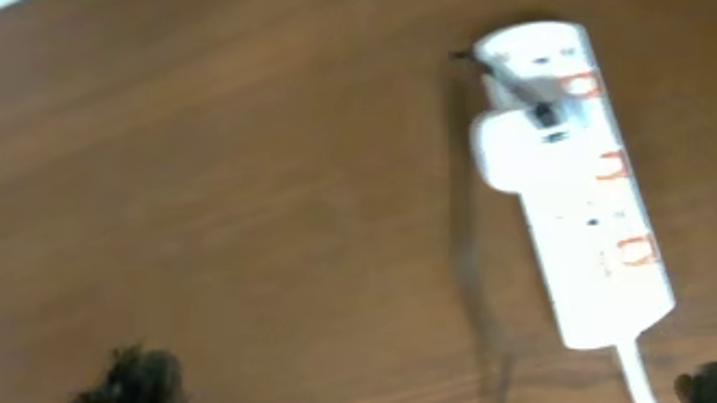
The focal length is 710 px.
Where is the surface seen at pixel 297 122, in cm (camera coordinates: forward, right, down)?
(52.8, -4.4, -5.9)

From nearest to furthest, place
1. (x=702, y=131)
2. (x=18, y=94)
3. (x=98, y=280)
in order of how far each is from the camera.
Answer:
(x=702, y=131) < (x=98, y=280) < (x=18, y=94)

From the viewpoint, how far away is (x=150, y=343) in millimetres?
549

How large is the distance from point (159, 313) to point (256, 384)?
0.094m

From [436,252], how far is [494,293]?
48 millimetres

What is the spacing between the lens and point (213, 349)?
530 mm

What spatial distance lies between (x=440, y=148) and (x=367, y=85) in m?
0.074

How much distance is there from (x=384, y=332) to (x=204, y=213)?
0.165 metres

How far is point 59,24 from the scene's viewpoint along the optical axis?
2.012 feet

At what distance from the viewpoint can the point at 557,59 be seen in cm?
43.9

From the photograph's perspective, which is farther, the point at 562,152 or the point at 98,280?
the point at 98,280

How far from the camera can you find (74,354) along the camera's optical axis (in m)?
0.570

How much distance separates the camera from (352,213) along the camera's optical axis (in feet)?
1.658

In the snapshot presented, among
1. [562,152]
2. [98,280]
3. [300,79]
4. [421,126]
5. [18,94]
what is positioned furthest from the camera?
[18,94]

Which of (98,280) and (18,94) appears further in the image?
(18,94)

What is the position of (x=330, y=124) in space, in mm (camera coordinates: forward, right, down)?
(519, -19, -57)

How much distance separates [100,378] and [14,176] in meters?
0.183

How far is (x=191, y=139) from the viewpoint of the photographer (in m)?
0.557

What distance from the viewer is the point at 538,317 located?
1.490 feet

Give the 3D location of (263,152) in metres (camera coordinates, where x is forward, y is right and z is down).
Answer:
(0.535, -0.069, -0.037)

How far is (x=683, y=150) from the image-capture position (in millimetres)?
432

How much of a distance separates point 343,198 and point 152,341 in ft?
0.584
